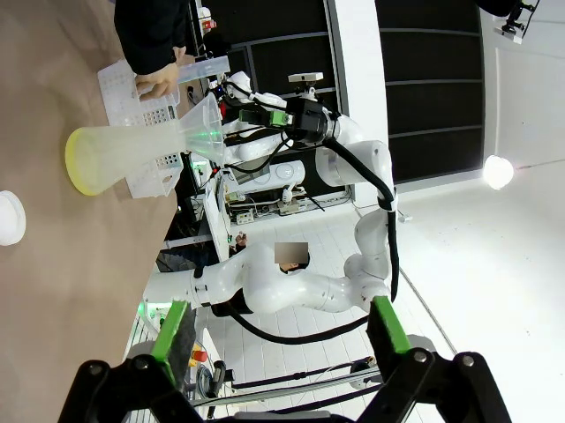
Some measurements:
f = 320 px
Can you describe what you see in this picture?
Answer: The view is turned sideways and shows a brown table with a translucent container holding yellow-green liquid, a person's hand near it, and a white robot arm in a bright room.
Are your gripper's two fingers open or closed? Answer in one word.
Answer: Open
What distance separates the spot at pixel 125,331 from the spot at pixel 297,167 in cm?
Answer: 398.1 centimetres
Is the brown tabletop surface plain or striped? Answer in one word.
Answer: Plain
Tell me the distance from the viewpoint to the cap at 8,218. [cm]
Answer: 22.9 centimetres
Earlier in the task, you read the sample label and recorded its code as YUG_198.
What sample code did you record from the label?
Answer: YUG_198
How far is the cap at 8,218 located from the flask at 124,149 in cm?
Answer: 18.5 centimetres
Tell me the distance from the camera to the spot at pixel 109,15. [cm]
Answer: 53.7 centimetres
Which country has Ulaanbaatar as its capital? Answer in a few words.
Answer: Mongolia
